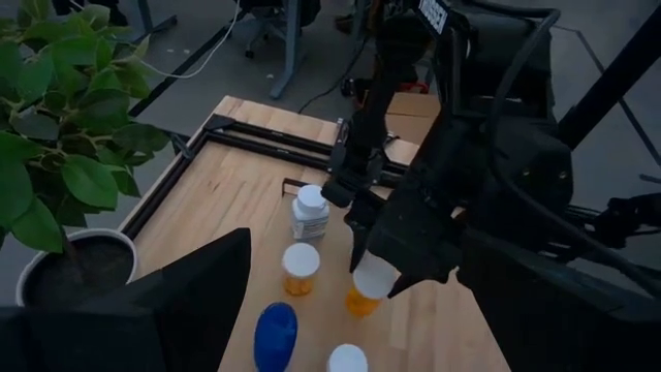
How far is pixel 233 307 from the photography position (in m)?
0.09

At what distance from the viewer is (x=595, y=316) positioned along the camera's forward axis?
61 millimetres

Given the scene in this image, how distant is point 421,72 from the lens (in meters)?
2.53

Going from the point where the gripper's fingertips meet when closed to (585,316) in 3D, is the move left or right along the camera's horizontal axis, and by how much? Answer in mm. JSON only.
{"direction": "right", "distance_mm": 38}

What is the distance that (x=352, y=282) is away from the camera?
463mm

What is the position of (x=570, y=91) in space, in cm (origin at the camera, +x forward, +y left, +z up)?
(289.8, -208.5, 85.5)

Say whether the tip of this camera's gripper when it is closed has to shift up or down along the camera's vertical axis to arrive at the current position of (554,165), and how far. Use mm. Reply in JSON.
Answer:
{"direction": "up", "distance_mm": 33}

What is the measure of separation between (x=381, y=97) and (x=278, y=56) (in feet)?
8.65

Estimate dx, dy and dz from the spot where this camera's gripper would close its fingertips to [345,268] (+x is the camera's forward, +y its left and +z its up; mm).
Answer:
(367, -8, -93)

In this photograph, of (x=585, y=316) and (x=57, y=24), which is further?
(x=57, y=24)

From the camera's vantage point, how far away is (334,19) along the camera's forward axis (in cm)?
364.2

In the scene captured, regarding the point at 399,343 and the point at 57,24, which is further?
the point at 399,343

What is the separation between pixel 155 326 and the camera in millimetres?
56

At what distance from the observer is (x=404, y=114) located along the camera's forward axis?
1.95 meters

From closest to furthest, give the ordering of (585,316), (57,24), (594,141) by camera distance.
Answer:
(585,316)
(57,24)
(594,141)

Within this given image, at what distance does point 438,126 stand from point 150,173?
2.253 feet

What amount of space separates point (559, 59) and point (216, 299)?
4175 mm

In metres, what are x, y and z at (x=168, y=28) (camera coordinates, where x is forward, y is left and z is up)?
(2.996, 1.482, 1.452)

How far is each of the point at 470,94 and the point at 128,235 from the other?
61.5 centimetres

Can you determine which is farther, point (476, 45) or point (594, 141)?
point (594, 141)

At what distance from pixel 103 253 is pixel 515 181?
51.8 centimetres

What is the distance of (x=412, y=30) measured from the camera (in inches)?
17.77

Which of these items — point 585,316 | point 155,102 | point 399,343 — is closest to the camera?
point 585,316

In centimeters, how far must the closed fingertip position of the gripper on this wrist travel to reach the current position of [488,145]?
15.7

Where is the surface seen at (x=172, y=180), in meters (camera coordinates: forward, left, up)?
(0.716, 0.343, 0.019)

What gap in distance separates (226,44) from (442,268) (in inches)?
124.93

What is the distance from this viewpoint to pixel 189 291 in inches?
2.65
